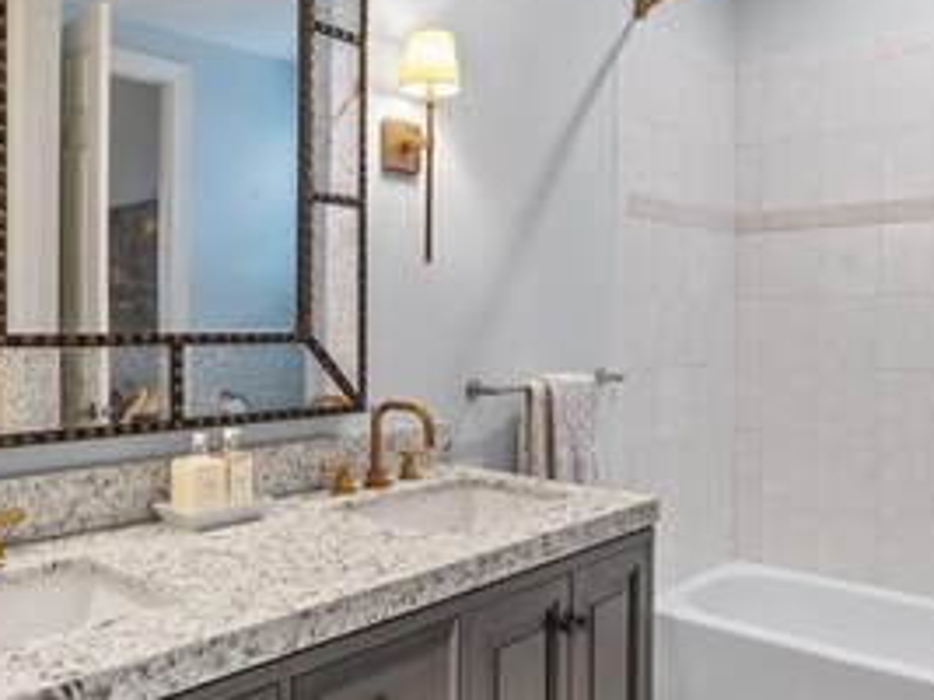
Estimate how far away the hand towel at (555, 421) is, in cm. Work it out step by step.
Endpoints: (560, 372), (560, 481)
Actual size ≈ 28.8 cm
Apparent size = 481 − 372 = 109 px
Focal length ≈ 900 px
Depth = focal length × actual size / apparent size = 900 × 28.8 / 109 = 237.8 cm
